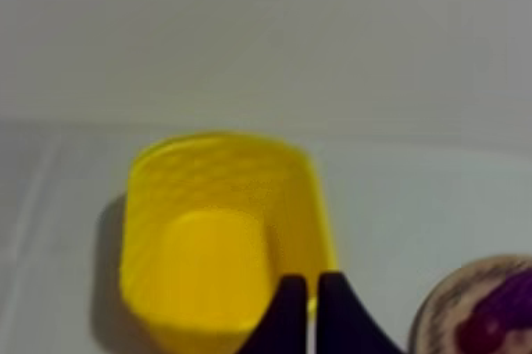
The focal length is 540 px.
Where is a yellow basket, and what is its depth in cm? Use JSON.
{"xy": [225, 226], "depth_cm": 63.1}
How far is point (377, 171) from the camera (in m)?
0.748
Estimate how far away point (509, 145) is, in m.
0.806
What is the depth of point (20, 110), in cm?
68.9
